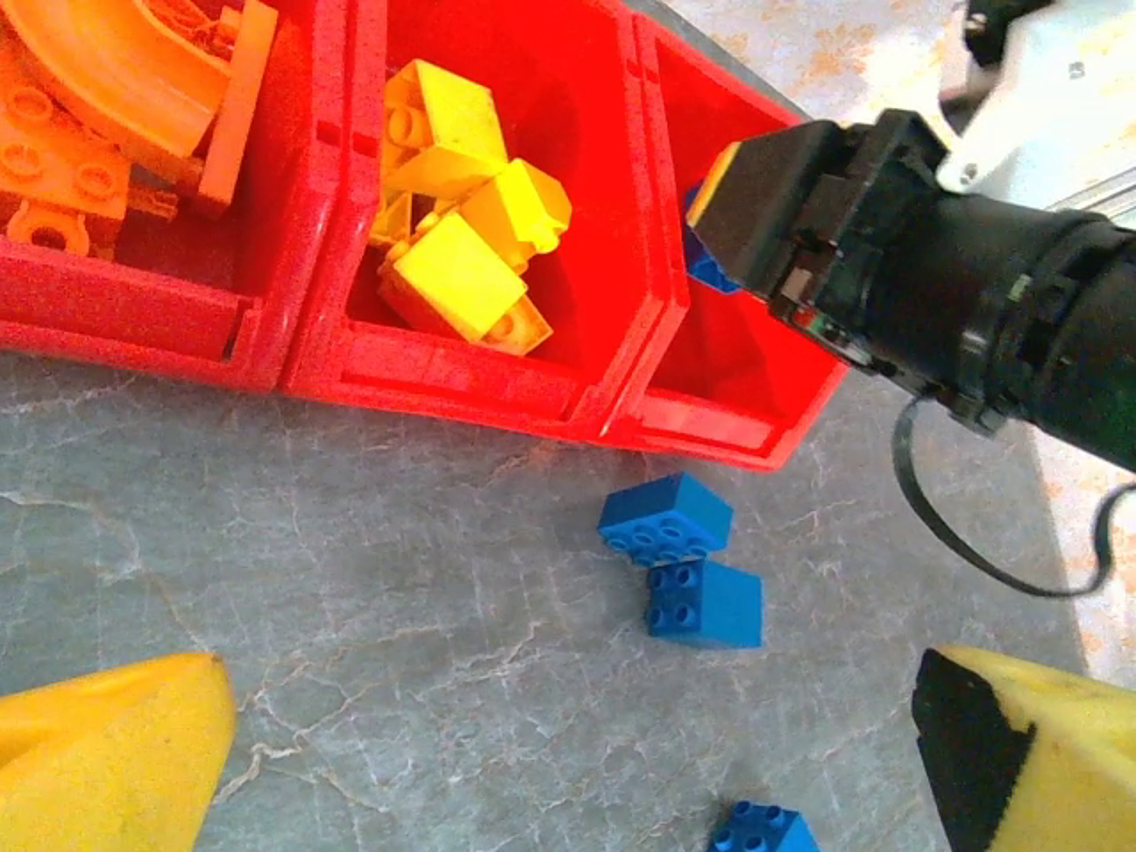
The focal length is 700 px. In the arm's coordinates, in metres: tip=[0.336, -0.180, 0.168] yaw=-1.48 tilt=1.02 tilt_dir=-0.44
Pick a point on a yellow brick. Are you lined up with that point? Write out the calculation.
Yellow brick: pixel (444, 142)
Where the gripper would land if lowered vertically: (244, 695)
Gap right in the image ≈ 0.020 m
Gap up in the image ≈ 0.175 m
Image right, in the arm's axes = (cos(yaw), sin(yaw)) = (cos(-1.48), sin(-1.48)) = (0.091, -0.996)
Image up, in the arm's axes = (-sin(yaw), cos(yaw)) = (0.996, 0.091)
Move = gap right × image right + gap up × image up = 0.020 × (0.091, -0.996) + 0.175 × (0.996, 0.091) = (0.176, -0.004) m
New position = tip + move = (0.336, -0.180) + (0.176, -0.004) = (0.512, -0.184) m
Length of the move = √(0.176² + (-0.004)²) = 0.176 m
Lined up (within 0.02 m)? 0.176 ≥ 0.02, so no
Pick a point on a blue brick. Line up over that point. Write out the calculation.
Blue brick: pixel (668, 519)
Where the gripper would land if lowered vertically: (244, 695)
Gap right in the image ≈ 0.138 m
Gap up in the image ≈ 0.066 m
Image right, in the arm's axes = (cos(yaw), sin(yaw)) = (cos(-1.48), sin(-1.48)) = (0.091, -0.996)
Image up, in the arm's axes = (-sin(yaw), cos(yaw)) = (0.996, 0.091)
Move = gap right × image right + gap up × image up = 0.138 × (0.091, -0.996) + 0.066 × (0.996, 0.091) = (0.078, -0.131) m
New position = tip + move = (0.336, -0.180) + (0.078, -0.131) = (0.414, -0.311) m
Length of the move = √(0.078² + (-0.131)²) = 0.152 m
Lined up already (within 0.02 m)? 0.152 ≥ 0.02, so no
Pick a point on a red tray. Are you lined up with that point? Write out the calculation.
Red tray: pixel (554, 61)
Where the gripper would land if lowered vertically: (244, 695)
Gap right in the image ≈ 0.072 m
Gap up in the image ≈ 0.255 m
Image right, in the arm's axes = (cos(yaw), sin(yaw)) = (cos(-1.48), sin(-1.48)) = (0.091, -0.996)
Image up, in the arm's axes = (-sin(yaw), cos(yaw)) = (0.996, 0.091)
Move = gap right × image right + gap up × image up = 0.072 × (0.091, -0.996) + 0.255 × (0.996, 0.091) = (0.261, -0.049) m
New position = tip + move = (0.336, -0.180) + (0.261, -0.049) = (0.597, -0.229) m
Length of the move = √(0.261² + (-0.049)²) = 0.266 m
Lined up (within 0.02 m)? 0.266 ≥ 0.02, so no
